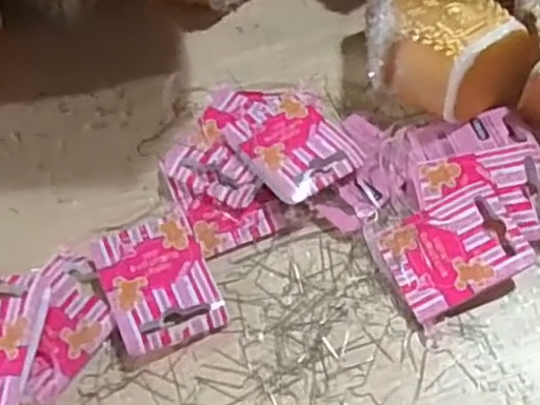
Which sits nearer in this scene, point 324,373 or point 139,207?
point 324,373

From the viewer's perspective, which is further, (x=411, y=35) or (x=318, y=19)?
(x=318, y=19)

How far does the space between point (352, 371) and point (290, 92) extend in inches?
5.72

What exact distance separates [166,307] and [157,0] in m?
0.19

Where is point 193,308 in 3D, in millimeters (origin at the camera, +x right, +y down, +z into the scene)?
(-33, 46, 316)

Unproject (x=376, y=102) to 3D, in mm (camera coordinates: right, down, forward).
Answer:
(56, -53, 377)

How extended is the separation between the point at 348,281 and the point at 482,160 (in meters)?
0.08

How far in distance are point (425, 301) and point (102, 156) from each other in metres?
0.18

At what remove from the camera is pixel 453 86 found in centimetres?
33.3

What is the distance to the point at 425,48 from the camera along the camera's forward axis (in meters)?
0.33

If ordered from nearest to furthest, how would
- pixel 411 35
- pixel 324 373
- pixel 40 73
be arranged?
pixel 324 373, pixel 411 35, pixel 40 73

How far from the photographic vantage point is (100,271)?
32.3 centimetres

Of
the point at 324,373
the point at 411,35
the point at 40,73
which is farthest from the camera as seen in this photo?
the point at 40,73

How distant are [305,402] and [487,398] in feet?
0.25

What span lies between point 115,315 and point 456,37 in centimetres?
19.8

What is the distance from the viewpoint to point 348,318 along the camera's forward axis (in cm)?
31.7

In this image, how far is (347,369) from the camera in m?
0.31

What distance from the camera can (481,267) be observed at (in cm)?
30.9

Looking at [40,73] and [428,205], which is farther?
[40,73]

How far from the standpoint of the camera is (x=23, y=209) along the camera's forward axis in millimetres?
355

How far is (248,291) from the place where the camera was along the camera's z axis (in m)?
0.33

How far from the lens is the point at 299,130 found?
0.35 meters

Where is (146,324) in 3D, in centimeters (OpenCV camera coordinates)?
(-5.2, 5.2, 31.1)
